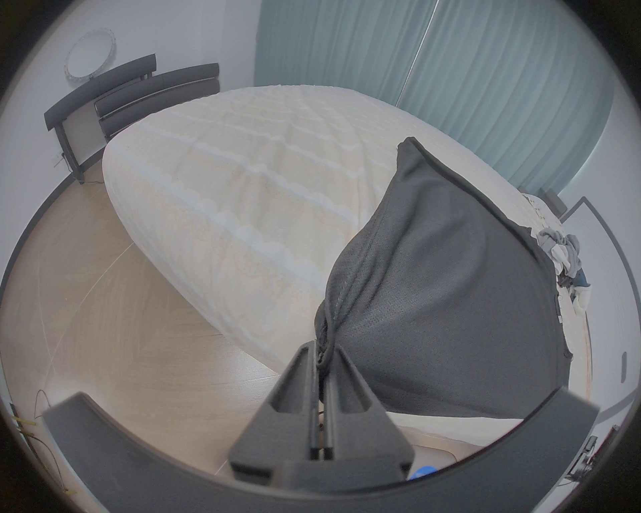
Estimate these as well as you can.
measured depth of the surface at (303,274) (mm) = 127
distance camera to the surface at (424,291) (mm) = 128
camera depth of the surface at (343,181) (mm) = 198
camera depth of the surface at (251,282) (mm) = 121
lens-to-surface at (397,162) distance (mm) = 251
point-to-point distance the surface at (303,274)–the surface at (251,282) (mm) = 39
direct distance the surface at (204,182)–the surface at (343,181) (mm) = 156
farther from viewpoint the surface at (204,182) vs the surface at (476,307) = surface at (204,182)
